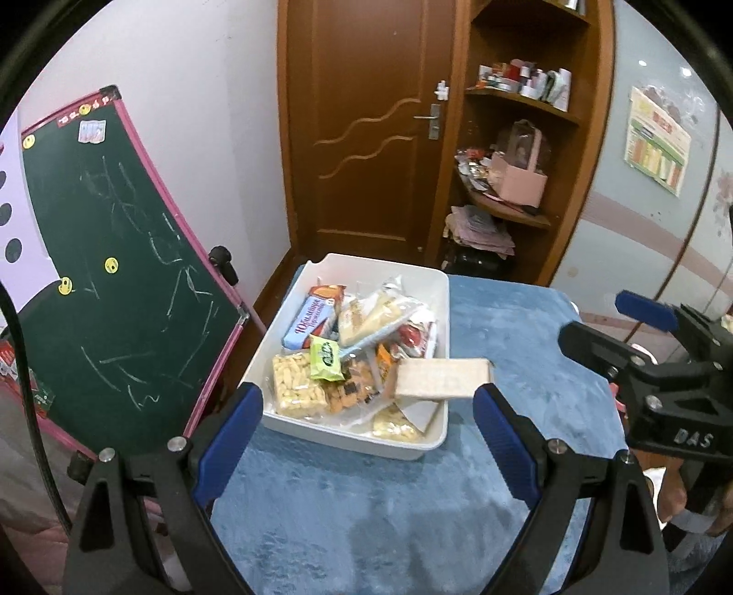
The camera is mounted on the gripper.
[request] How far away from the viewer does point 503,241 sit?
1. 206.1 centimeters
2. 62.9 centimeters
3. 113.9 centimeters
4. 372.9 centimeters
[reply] 3
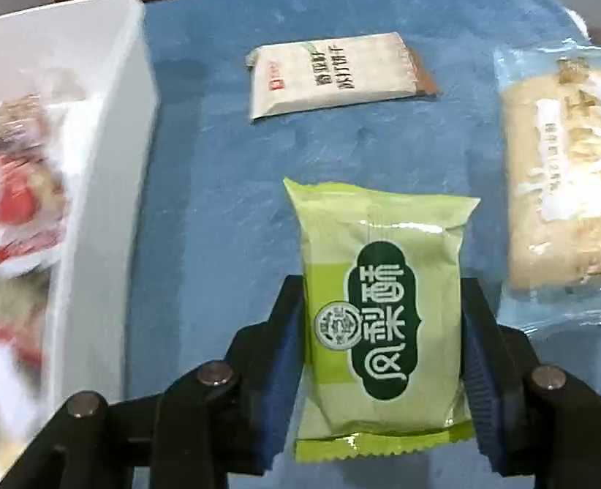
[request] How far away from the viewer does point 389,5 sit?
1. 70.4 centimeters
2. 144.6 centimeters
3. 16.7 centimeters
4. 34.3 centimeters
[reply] 4
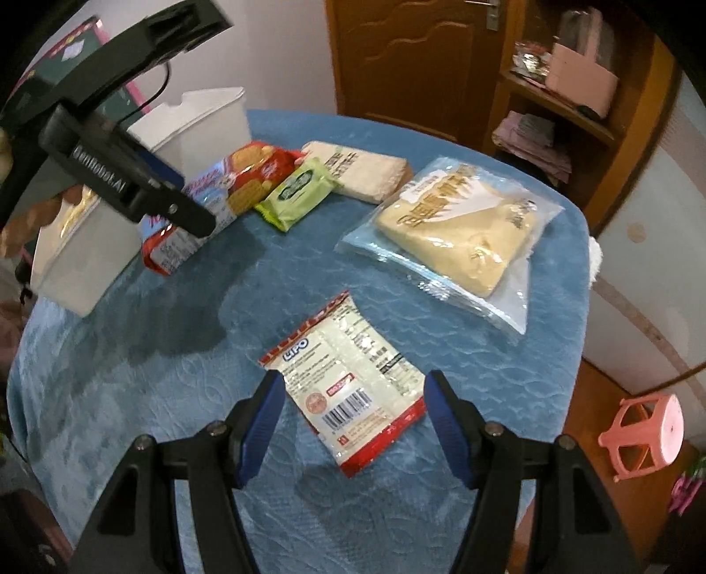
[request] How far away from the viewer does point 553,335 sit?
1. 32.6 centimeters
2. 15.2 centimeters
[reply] 2
